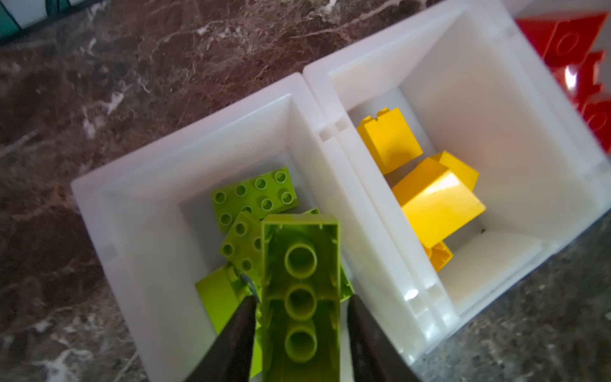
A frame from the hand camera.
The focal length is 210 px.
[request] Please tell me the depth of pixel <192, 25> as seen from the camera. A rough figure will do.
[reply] That's 0.20 meters.
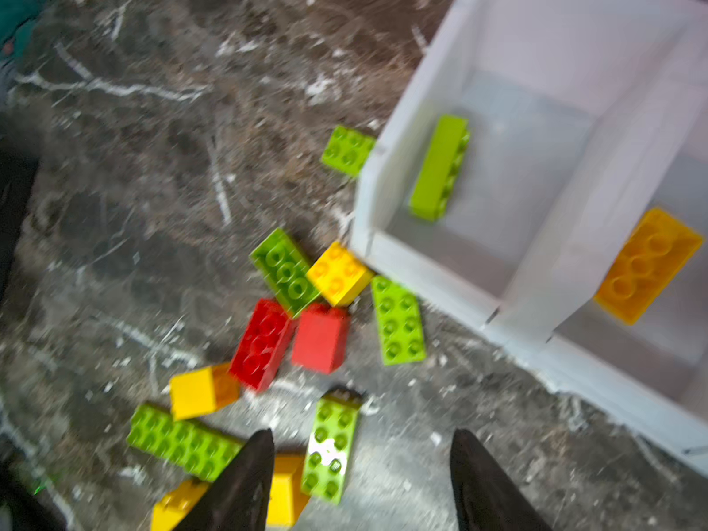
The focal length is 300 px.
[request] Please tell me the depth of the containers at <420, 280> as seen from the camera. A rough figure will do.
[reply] That's 0.20 meters.
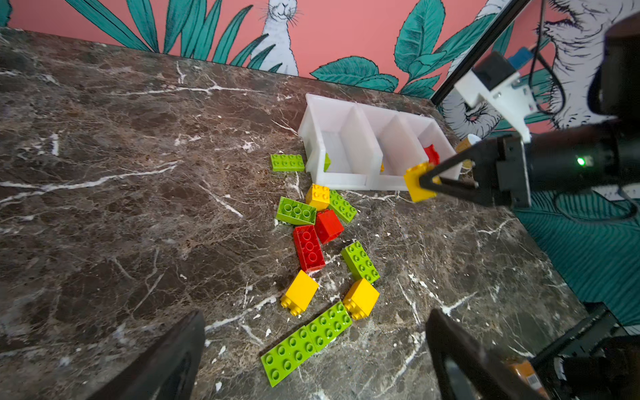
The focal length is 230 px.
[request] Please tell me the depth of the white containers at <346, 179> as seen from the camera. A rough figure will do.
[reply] That's 0.42 meters.
